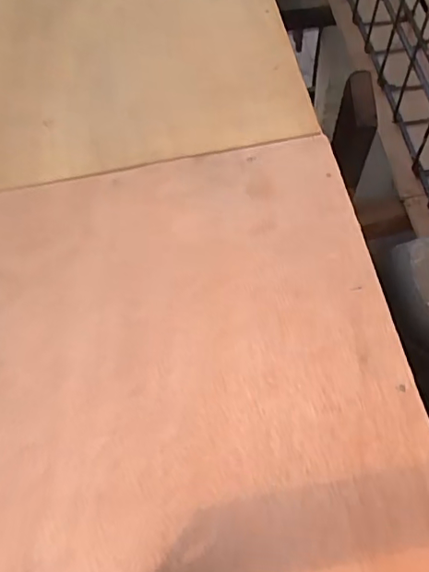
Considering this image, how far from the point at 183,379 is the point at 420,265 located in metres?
0.22

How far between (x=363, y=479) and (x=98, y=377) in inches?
8.01

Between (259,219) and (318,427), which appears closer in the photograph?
(318,427)

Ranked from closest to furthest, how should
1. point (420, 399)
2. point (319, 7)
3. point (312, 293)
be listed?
point (420, 399)
point (312, 293)
point (319, 7)

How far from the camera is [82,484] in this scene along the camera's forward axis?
0.41 meters

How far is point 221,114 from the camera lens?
54.0cm

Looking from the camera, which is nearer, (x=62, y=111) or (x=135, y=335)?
(x=135, y=335)

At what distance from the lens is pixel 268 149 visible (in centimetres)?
50.7

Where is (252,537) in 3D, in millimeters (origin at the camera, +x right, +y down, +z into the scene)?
(26, 161, 381)

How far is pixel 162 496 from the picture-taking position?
0.40m

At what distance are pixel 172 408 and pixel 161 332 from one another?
0.06m

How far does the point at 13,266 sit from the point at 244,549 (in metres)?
0.28

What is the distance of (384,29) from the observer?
1168 mm

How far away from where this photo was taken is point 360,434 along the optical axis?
398mm

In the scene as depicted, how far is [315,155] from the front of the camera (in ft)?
1.63

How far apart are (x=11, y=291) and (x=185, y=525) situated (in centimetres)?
22.0

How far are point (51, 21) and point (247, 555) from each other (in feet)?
1.90

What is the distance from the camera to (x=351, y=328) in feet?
1.41

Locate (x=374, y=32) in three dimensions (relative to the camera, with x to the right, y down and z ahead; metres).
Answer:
(0.362, -0.575, 1.164)

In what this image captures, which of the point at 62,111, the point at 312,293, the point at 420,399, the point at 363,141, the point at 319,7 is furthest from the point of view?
the point at 319,7

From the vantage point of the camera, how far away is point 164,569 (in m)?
0.38

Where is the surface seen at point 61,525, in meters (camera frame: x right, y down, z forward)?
(-0.098, 0.153, 0.396)
